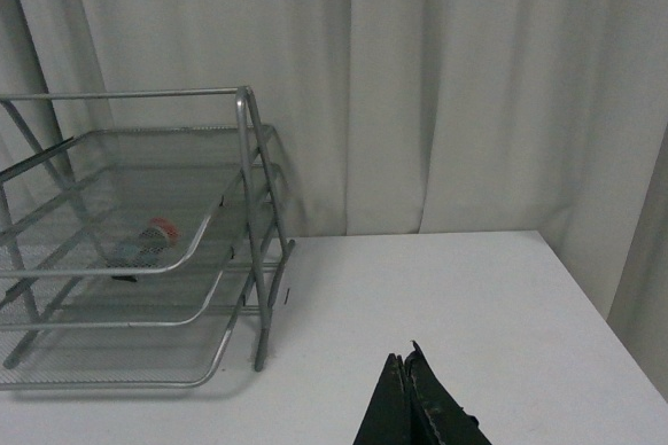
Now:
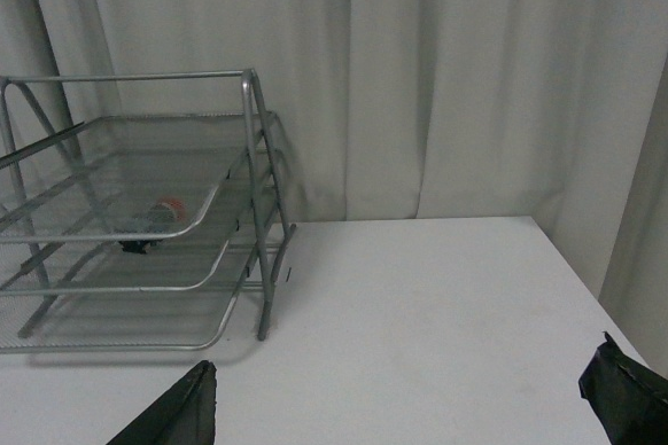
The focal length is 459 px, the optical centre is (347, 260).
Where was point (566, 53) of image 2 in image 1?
[577, 64]
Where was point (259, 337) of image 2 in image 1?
[256, 368]
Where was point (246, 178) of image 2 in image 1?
[241, 200]
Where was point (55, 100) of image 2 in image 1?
[43, 115]
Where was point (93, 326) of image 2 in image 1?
[83, 354]
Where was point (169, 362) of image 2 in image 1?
[163, 397]
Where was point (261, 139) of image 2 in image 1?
[257, 156]
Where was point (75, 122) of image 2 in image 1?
[64, 136]
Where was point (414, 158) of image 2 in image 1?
[418, 172]
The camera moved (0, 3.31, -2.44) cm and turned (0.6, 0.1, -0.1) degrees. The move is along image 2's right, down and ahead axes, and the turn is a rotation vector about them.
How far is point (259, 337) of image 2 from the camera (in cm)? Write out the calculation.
Same point in image 1: (256, 368)
Lens distortion: small
With the camera's turn undone = (256, 368) rotated by (-0.6, -0.1, 0.1) degrees = (255, 373)
Parallax in y = 373 - 337 = 36 px
Pixels from centre = 373 - 260 = 113 px
Depth = (focal length * move down - pixels from centre * move ahead) / parallax = (459 * 3.31 - 113 * (-2.44)) / 36 = (1519.29 - (-275.72)) / 36 = 1795.01 / 36 = 49.9 cm
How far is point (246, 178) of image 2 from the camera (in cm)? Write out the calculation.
Same point in image 1: (241, 200)
Lens distortion: small
With the camera's turn undone = (241, 200) rotated by (-0.6, -0.1, 0.1) degrees = (240, 205)
Parallax in y = 205 - 178 = 27 px
Pixels from centre = 205 - 260 = -55 px
Depth = (focal length * move down - pixels from centre * move ahead) / parallax = (459 * 3.31 - (-55) * (-2.44)) / 27 = (1519.29 - 134.2) / 27 = 1385.09 / 27 = 51.3 cm
